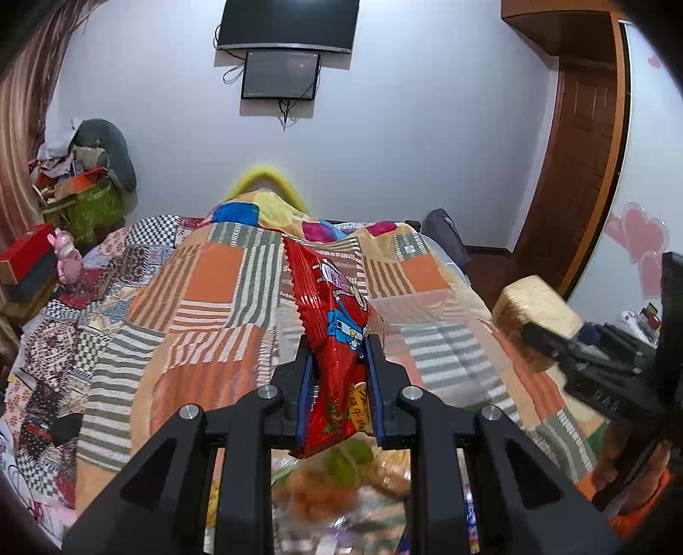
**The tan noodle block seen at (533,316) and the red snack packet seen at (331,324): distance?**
In the real scene, the tan noodle block seen at (533,316) and the red snack packet seen at (331,324) are separated by 16.6 centimeters, point to point.

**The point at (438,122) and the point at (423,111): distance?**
In the real scene, the point at (438,122) and the point at (423,111) are separated by 12.8 centimeters, point to point.

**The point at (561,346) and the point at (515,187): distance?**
In the real scene, the point at (561,346) and the point at (515,187) are separated by 218.8 centimeters, point to point.

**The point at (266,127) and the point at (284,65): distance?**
In the real scene, the point at (266,127) and the point at (284,65) are separated by 36.9 centimeters, point to point.

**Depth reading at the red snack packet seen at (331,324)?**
The red snack packet seen at (331,324) sits 9.5 centimeters from the camera.

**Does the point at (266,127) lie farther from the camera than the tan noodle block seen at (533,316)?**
yes

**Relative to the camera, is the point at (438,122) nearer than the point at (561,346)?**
no

